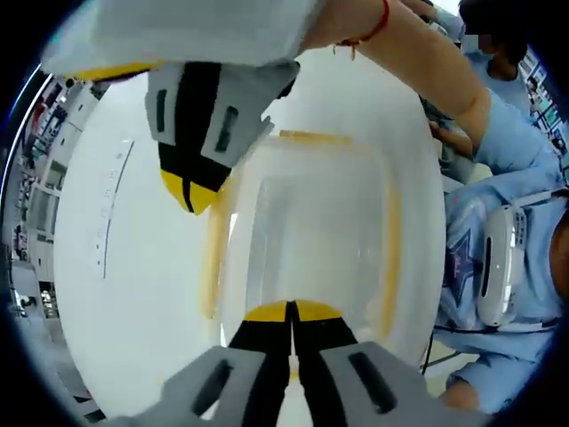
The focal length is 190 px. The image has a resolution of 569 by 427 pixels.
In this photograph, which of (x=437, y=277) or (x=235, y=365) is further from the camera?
(x=437, y=277)

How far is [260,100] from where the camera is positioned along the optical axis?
0.199ft

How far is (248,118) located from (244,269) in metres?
0.18

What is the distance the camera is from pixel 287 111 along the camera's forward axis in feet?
0.83

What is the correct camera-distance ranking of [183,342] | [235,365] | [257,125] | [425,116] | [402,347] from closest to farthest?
[235,365] < [257,125] < [402,347] < [183,342] < [425,116]

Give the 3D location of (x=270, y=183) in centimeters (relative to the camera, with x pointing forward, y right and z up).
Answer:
(23.0, -2.3, 3.5)

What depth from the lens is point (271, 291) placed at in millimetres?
202

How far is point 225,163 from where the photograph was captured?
0.09 meters

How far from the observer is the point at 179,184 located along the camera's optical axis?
103mm

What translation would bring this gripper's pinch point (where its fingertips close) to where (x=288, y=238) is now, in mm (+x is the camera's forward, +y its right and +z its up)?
(89, 2, 20)

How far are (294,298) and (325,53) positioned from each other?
17.78 inches

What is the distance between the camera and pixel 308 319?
0.08 m

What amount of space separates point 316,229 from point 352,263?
0.192 feet

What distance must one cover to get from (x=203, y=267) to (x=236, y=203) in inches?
3.65

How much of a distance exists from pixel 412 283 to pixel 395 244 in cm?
5.9

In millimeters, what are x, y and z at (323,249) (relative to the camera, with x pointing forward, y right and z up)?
(208, 38, -42)

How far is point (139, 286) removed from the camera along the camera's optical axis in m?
0.21

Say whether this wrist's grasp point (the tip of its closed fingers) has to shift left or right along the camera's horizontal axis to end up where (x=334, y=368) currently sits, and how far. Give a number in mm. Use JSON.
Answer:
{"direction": "right", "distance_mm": 16}

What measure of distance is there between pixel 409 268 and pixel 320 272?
117 millimetres

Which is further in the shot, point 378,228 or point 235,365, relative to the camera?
point 378,228

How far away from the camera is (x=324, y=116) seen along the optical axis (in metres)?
0.25

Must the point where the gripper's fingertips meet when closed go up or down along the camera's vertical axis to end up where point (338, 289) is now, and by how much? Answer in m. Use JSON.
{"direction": "down", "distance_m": 0.038}

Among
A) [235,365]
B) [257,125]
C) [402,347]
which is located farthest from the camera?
[402,347]

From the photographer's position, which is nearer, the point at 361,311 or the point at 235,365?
the point at 235,365

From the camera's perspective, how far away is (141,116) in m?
0.30

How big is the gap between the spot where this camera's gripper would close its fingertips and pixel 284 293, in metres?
0.09

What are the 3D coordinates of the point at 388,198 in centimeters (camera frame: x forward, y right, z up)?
(21.4, 12.5, 1.7)
